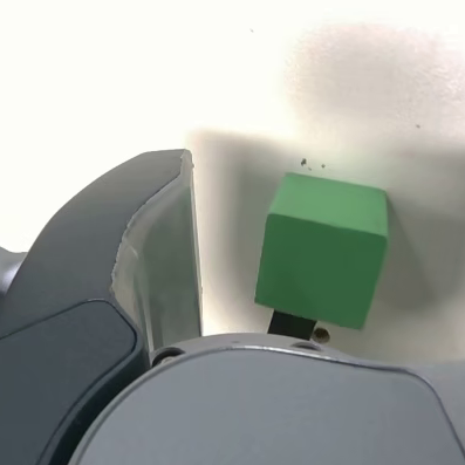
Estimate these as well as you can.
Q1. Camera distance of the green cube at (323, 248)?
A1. 5.9 in

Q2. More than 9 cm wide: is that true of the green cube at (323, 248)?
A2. No

